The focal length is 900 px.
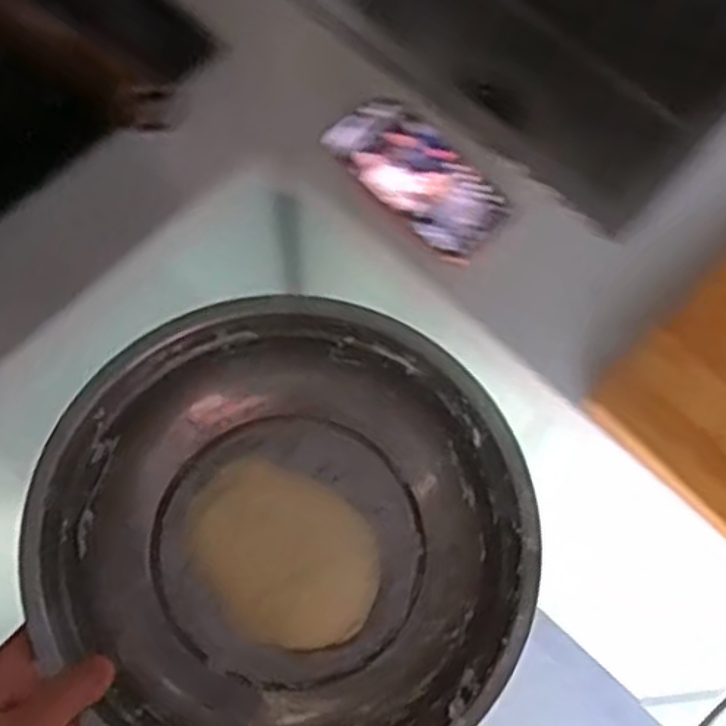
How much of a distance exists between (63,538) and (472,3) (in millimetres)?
864

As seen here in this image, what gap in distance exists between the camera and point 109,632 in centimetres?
43.8

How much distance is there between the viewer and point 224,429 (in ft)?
1.616

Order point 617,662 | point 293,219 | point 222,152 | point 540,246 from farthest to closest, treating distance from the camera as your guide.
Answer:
point 617,662 → point 293,219 → point 222,152 → point 540,246

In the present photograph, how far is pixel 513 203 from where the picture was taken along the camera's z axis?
75.2cm

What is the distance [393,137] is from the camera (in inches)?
30.37

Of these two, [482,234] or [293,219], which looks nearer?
[482,234]

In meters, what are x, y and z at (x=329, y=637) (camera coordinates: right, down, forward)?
(-0.016, 0.133, 0.428)

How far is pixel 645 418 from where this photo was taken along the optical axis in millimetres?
677

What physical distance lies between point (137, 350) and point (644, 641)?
1.073 meters

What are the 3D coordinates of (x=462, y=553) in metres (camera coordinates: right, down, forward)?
(0.052, 0.100, 0.467)

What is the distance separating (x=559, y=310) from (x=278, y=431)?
32.8 cm

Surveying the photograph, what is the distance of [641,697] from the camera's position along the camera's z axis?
49.53 inches

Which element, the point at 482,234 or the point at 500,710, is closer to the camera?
the point at 482,234

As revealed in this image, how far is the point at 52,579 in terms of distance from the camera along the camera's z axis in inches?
16.37

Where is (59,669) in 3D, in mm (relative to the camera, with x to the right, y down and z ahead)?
(-136, 137, 397)

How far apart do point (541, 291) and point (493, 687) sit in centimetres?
40.4

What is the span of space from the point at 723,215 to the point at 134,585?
57.5cm

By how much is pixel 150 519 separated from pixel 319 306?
0.144 meters

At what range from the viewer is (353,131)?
30.15 inches

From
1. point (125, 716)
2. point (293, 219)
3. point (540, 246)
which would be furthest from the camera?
point (293, 219)

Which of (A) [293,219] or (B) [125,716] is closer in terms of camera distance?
(B) [125,716]

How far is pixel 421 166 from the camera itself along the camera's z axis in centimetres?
76.7
